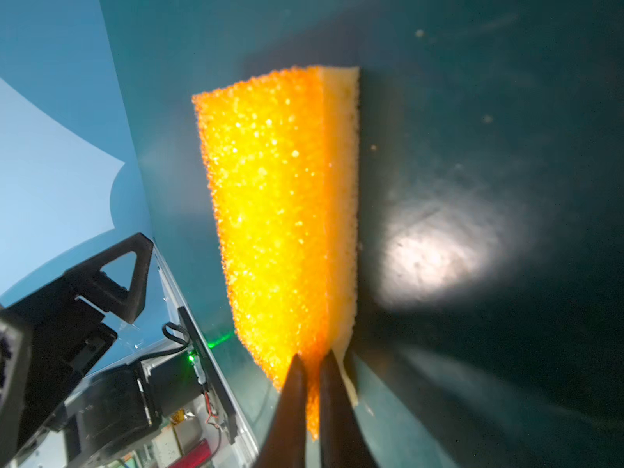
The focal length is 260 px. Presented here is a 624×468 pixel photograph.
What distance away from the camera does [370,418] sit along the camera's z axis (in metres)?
0.107

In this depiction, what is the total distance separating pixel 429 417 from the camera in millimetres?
83

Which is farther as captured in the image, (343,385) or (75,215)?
(75,215)

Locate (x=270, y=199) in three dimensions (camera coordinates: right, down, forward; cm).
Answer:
(-1.3, -1.0, 8.2)

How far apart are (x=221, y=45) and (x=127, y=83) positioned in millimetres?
322

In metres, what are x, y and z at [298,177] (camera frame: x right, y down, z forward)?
(-0.004, -0.015, 0.074)

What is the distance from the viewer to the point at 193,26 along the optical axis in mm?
134

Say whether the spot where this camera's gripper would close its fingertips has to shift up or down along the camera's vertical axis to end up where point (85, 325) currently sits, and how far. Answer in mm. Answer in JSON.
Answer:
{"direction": "down", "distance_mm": 21}

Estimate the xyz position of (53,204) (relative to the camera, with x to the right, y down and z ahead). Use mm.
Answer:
(-462, -50, 457)

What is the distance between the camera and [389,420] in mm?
99

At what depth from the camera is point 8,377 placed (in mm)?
117

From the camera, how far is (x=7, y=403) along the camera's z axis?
12.1 cm

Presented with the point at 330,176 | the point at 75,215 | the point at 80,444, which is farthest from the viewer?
the point at 75,215

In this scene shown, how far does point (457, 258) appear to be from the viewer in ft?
0.203

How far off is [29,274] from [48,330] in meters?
0.451

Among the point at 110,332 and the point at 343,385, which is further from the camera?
the point at 110,332

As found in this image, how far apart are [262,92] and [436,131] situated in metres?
0.047

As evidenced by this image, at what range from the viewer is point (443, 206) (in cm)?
6.1

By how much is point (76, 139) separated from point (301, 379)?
570 millimetres

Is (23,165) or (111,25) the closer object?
(111,25)

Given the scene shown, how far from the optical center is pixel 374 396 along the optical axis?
10.2 centimetres

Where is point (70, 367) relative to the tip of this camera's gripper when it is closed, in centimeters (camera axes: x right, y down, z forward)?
(-16.1, 4.0, 8.3)

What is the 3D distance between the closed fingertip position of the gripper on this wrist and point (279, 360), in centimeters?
1.2

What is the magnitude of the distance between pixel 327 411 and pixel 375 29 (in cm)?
8.8

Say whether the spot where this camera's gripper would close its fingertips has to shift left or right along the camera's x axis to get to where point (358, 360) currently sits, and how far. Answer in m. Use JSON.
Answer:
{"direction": "right", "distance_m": 0.020}

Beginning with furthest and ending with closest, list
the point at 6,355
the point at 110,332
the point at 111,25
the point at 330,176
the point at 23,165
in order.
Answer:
the point at 23,165
the point at 111,25
the point at 110,332
the point at 6,355
the point at 330,176

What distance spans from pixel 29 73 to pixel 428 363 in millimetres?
599
